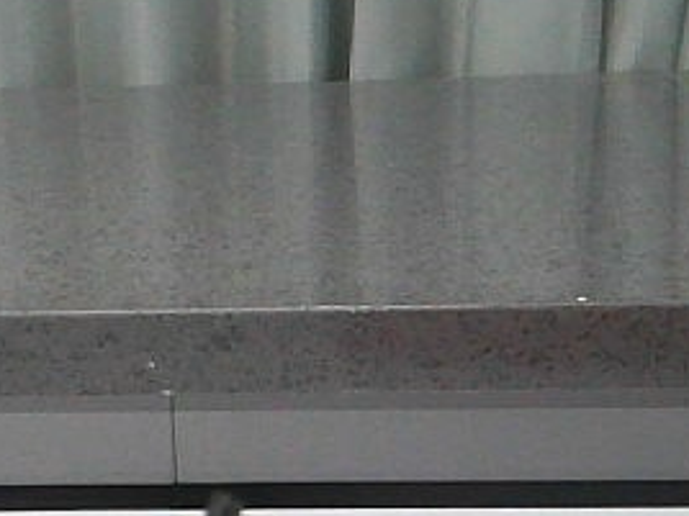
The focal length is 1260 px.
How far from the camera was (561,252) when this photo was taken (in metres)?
0.621

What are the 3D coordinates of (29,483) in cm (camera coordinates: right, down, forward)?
(-14.7, 10.6, 57.5)

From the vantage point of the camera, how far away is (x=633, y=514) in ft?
1.878

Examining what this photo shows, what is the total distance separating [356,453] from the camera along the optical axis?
1.888ft

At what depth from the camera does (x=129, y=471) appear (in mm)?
572

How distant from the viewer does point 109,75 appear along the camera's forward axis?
112.9cm

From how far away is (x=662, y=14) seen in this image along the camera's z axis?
1.129 meters

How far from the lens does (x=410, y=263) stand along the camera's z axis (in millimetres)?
604

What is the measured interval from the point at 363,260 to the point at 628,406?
0.448 ft

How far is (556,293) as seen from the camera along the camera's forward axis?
56.2cm

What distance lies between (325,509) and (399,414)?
0.058 meters

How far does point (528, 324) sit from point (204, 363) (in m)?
0.139

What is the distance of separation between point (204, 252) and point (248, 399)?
0.097 metres

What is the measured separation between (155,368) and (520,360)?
0.517 feet

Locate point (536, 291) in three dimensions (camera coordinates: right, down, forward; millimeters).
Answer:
(83, 15, 566)

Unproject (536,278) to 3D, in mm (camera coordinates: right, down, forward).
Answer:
(85, 10, 582)

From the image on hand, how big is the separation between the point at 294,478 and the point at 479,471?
8.4 cm

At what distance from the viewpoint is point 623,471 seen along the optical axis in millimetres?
586
